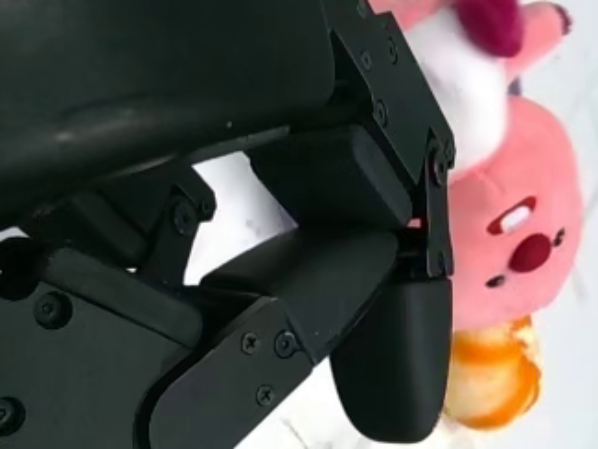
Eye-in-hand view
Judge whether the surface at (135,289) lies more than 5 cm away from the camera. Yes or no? yes
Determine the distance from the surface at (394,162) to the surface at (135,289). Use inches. Approximately 2.4 in.
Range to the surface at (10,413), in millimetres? Maybe 85 mm.
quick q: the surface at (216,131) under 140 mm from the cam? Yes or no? yes
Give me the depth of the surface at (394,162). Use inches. Estimated at 5.4 in.
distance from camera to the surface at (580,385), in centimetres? Close to 66.7 cm.
